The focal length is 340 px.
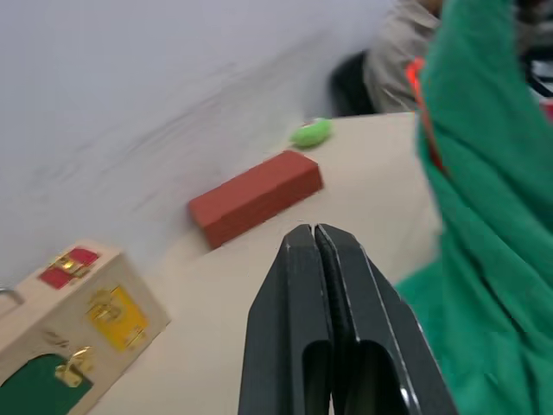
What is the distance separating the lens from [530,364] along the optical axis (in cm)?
26.0

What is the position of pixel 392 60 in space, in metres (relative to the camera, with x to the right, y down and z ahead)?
(0.320, -0.395, 0.917)

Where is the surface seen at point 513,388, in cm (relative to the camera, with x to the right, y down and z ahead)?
(17.9, 13.7, 25.0)

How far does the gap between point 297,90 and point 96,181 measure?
57.2 centimetres

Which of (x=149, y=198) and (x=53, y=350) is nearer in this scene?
(x=53, y=350)

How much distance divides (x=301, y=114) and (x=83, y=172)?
0.583 meters

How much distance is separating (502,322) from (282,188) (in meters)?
0.389

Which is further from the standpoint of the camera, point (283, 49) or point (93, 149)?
point (283, 49)

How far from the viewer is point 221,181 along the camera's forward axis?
72.0 cm

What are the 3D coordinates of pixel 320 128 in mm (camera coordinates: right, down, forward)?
(104, -180, 789)

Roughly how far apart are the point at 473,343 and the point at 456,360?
20mm

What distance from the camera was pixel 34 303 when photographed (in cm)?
37.2

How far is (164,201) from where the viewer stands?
0.615m

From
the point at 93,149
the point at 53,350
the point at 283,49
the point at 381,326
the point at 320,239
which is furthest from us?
the point at 283,49

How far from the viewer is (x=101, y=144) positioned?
52.4 centimetres

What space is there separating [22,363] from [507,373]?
446 millimetres

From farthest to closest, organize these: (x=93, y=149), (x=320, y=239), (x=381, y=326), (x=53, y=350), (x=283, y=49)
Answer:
(x=283, y=49), (x=93, y=149), (x=53, y=350), (x=320, y=239), (x=381, y=326)

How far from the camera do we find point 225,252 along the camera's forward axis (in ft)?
1.887

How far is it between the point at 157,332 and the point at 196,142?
1.187 ft

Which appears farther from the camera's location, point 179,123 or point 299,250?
point 179,123

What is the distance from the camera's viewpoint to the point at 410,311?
0.218ft

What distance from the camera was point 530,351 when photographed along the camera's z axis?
0.872ft

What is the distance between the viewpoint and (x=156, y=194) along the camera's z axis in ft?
1.975
